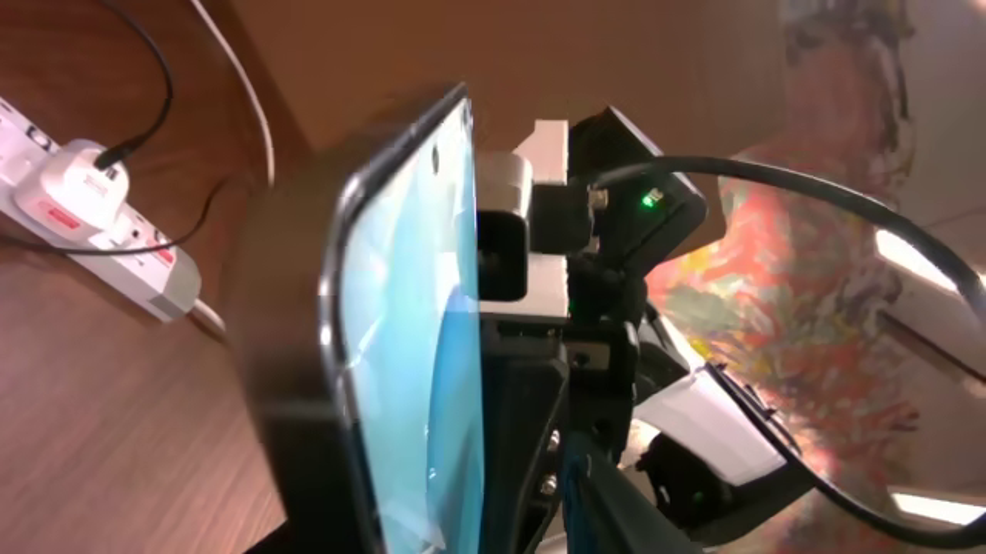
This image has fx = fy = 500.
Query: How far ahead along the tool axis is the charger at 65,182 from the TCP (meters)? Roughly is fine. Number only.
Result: 0.24
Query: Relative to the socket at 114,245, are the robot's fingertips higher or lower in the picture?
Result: lower
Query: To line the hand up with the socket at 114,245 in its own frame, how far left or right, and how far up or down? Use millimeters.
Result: left 286; down 70
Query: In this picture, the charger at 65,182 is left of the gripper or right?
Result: left
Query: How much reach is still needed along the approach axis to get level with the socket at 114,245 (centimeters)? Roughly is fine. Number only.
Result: 27
